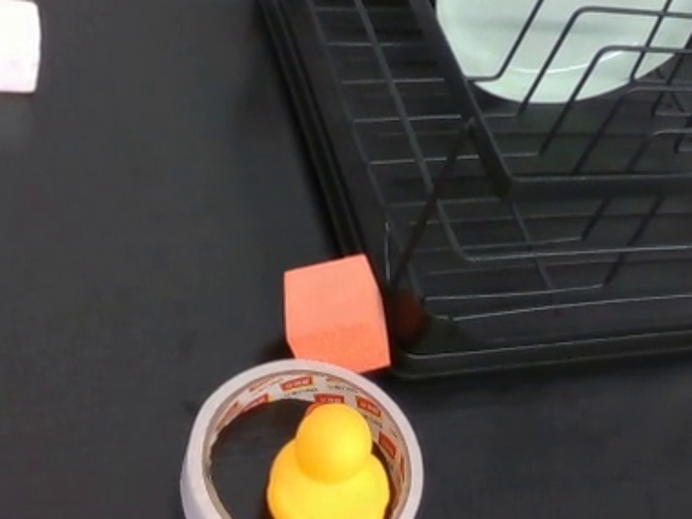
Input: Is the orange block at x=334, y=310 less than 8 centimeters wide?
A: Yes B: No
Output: A
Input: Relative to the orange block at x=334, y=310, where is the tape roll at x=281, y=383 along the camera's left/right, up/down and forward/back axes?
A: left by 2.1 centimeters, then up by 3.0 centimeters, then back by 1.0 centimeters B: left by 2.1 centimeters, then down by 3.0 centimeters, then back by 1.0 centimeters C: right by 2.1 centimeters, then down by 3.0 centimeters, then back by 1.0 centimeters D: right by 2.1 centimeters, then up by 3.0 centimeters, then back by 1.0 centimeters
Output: B
